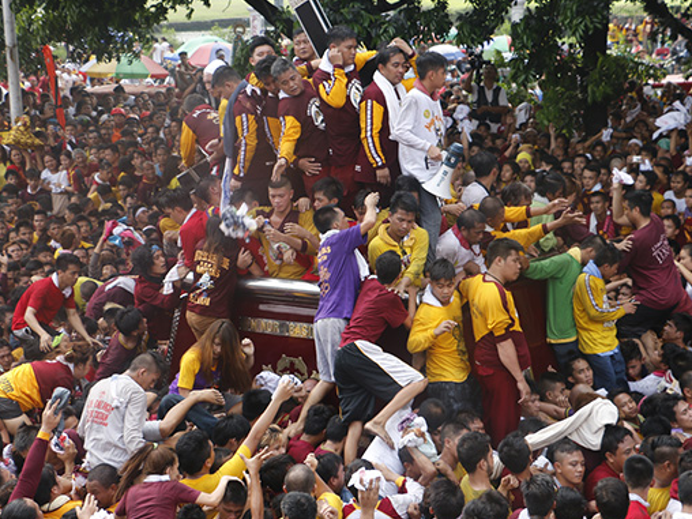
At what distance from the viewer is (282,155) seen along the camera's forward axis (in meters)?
8.83

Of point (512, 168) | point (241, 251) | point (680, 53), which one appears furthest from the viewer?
point (680, 53)

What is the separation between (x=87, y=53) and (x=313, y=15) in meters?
14.3

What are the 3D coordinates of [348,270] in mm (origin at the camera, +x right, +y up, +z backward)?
(17, -87, -7833)

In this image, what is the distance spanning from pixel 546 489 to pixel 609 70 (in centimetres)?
930

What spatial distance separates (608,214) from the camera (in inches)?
426

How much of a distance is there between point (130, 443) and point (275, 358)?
1892 millimetres

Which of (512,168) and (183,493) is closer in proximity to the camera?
(183,493)

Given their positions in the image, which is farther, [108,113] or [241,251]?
[108,113]

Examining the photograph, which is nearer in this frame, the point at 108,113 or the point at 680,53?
the point at 108,113

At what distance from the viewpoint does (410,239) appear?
8173 millimetres

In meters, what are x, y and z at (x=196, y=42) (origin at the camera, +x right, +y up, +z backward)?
(-5.29, 7.69, -34.76)

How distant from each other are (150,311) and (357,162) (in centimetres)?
246

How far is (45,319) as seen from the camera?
10.5 m

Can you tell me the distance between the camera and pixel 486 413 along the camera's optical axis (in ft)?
25.8

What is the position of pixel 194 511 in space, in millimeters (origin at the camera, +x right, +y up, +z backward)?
(-938, -1558, -6082)

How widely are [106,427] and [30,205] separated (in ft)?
26.4

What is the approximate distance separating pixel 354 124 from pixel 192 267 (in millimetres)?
1980

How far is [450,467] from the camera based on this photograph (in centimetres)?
665

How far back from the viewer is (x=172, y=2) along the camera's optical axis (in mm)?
14792

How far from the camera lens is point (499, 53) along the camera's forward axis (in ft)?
53.5

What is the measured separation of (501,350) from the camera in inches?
299

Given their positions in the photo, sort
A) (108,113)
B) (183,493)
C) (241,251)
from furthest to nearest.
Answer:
(108,113) > (241,251) > (183,493)
